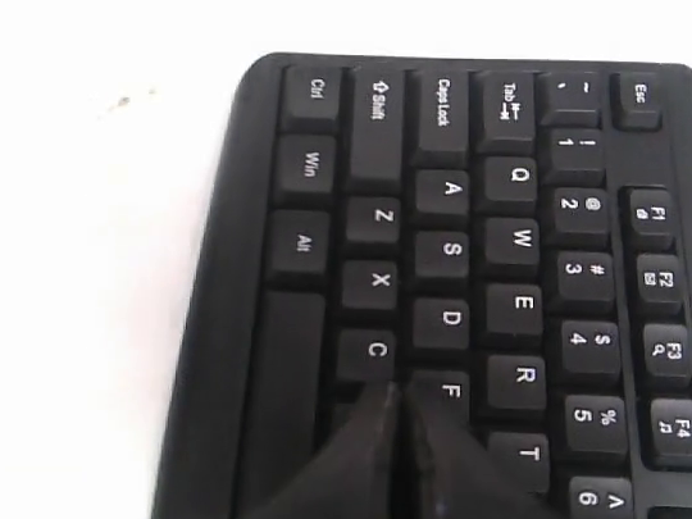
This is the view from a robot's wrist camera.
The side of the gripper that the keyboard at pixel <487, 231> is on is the right.
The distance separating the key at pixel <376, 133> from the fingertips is 9.9 cm.
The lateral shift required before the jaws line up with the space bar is 2.9 cm left.
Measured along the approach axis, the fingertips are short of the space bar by 3.7 cm.
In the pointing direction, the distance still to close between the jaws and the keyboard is 6.5 cm.
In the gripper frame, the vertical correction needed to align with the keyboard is 2.7 cm up.
